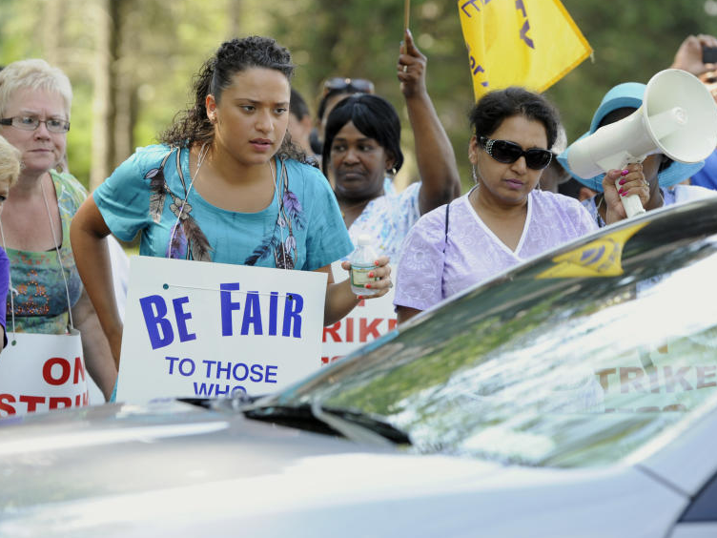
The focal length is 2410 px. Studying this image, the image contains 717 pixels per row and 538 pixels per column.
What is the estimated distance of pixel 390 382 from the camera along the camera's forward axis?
531 centimetres

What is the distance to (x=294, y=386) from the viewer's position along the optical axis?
581cm

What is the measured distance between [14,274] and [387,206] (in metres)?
2.17

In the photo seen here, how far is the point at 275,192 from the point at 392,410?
3.60 meters

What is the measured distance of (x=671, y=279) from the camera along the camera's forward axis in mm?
5074

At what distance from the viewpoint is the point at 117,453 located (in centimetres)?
464

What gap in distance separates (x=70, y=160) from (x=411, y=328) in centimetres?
6580

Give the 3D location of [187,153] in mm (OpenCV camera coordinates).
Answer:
(-610, -413, 8608)

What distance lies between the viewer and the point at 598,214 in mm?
10139

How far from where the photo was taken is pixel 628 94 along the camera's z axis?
9746 millimetres

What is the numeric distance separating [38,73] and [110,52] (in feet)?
117

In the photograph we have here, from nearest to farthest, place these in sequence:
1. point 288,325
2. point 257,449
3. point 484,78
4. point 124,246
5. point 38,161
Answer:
point 257,449, point 288,325, point 38,161, point 484,78, point 124,246

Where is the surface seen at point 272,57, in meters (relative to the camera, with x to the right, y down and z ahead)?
(-0.30, -0.75, 8.51)

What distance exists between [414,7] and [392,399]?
37.4 m

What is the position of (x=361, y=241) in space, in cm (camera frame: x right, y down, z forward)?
(1, -9, 774)

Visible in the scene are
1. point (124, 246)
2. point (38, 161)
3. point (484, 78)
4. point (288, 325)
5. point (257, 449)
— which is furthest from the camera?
point (124, 246)

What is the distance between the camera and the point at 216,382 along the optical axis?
8143 millimetres

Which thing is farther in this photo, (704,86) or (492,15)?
(492,15)

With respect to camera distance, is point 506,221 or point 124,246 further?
point 124,246

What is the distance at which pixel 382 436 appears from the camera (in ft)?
15.5

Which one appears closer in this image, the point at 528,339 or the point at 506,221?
the point at 528,339

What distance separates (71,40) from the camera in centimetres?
6779

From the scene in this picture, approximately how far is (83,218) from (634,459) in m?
4.99
